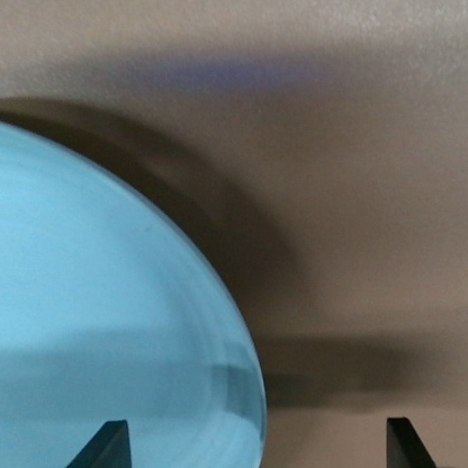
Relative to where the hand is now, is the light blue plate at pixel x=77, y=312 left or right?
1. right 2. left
2
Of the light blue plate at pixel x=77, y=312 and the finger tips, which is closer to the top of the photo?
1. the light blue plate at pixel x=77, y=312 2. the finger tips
1
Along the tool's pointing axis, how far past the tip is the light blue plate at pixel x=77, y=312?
0.007 m.
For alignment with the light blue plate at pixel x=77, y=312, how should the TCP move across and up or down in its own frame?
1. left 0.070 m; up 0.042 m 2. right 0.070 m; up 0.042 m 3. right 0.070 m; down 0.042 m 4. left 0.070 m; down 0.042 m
1
